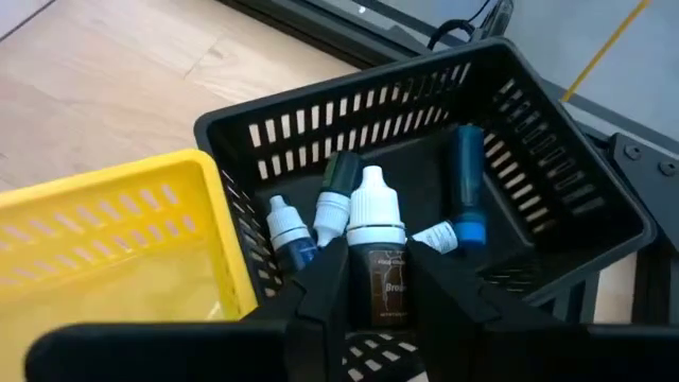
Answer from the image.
* **less depth (the blue tube vs the white cap located at [289, 229]):** the white cap
* **the blue tube_width:** 15 millimetres
